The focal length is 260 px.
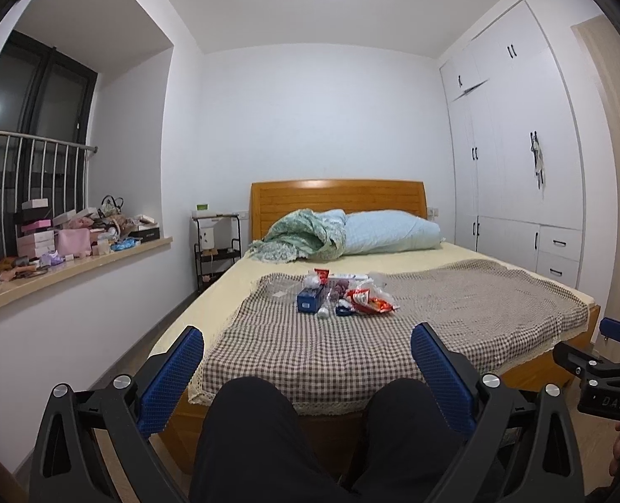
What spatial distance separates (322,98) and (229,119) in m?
0.951

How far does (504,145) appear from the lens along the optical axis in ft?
5.125

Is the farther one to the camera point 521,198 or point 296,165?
point 296,165

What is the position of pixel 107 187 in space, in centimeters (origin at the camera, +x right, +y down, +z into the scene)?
(-161.9, -52.4, 154.8)

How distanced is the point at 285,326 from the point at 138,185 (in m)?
1.650

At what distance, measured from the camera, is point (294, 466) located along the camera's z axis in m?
0.225

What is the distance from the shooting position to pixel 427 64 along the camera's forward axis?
2236 mm

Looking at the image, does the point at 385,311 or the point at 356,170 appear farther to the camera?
the point at 356,170

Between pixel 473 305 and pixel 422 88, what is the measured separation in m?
2.641

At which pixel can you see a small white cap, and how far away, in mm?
(323, 312), 741 mm

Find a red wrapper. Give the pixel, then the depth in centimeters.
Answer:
[370, 303], 72.9 centimeters

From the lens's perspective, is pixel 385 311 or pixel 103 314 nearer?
pixel 385 311

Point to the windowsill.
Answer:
(72, 267)

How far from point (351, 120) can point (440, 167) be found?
108.2cm

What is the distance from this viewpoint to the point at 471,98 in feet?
5.989

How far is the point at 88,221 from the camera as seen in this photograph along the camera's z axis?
1.131 meters

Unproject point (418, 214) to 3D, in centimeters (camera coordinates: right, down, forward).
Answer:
(109.0, -37.6, 242.4)

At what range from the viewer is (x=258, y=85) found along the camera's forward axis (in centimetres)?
220.5

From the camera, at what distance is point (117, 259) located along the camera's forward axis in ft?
3.614

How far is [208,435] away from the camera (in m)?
0.264
